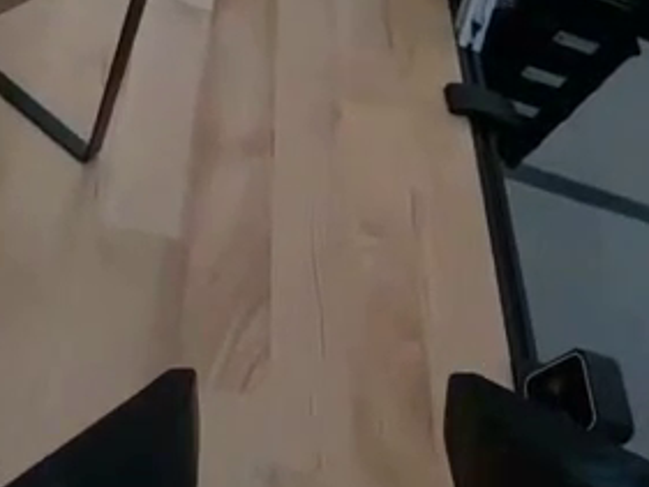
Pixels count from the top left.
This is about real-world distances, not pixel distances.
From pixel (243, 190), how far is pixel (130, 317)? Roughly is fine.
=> Just about 11 cm.
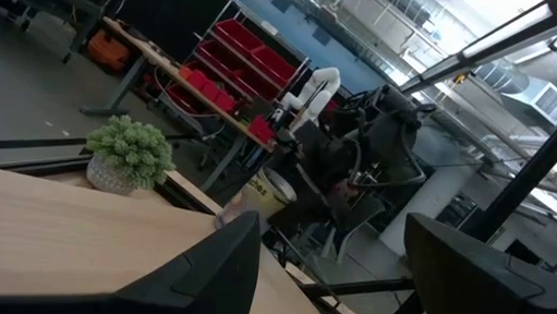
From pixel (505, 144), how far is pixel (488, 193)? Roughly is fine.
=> Just about 79 cm.
